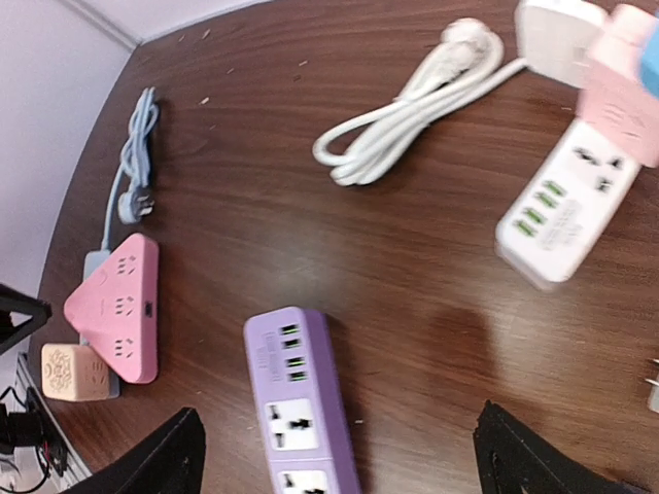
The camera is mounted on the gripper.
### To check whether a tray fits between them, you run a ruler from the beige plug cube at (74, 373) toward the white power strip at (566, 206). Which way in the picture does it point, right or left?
right

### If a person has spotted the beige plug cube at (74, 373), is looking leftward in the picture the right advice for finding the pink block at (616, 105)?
no

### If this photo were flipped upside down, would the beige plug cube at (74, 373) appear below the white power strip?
no

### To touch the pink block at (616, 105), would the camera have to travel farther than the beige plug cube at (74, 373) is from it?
no

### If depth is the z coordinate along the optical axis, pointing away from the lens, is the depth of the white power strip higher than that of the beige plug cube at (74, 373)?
no

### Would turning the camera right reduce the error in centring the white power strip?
yes

